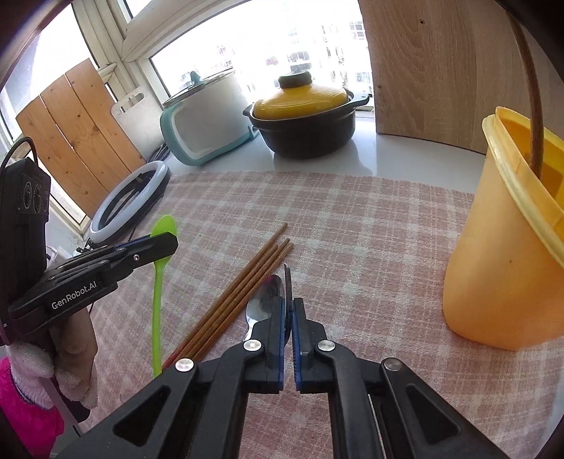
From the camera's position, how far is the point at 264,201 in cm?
26.9

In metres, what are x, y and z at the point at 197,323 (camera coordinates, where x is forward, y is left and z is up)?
(0.189, 0.084, -0.076)

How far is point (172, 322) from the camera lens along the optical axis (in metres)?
0.204

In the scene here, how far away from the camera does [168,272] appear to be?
0.808ft

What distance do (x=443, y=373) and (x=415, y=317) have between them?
0.055 m

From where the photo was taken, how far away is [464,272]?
0.103 metres

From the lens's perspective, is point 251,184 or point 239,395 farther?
point 251,184

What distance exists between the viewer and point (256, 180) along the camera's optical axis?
30.0 centimetres

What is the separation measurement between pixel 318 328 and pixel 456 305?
0.355 feet

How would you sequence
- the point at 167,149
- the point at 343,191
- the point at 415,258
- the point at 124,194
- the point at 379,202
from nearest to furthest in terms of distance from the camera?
the point at 415,258 → the point at 379,202 → the point at 343,191 → the point at 124,194 → the point at 167,149

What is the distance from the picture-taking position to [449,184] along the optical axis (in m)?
0.209

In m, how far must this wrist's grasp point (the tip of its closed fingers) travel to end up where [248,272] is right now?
0.089

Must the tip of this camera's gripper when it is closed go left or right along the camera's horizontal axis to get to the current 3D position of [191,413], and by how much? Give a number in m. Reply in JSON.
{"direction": "left", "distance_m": 0.032}

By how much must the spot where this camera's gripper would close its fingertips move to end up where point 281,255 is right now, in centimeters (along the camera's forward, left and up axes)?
(8.3, 0.4, 2.7)

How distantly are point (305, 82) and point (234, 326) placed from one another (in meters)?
0.314

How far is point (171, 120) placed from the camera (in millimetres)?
285

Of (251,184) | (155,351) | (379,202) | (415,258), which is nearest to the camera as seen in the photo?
(155,351)

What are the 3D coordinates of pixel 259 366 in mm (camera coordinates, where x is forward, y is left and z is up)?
(70, 9, -45)

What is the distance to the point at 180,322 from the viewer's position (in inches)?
7.94

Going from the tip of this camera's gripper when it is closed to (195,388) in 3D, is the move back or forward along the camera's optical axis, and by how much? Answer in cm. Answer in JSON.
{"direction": "back", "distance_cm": 7.0}

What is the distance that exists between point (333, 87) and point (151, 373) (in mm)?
434

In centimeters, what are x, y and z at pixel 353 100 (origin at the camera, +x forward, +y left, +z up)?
(23.3, -9.4, 19.6)

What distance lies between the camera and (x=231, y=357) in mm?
70

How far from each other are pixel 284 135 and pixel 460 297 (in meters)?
0.268

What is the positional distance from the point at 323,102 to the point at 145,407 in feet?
1.040

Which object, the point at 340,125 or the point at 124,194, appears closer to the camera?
the point at 340,125

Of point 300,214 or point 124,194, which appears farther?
point 124,194
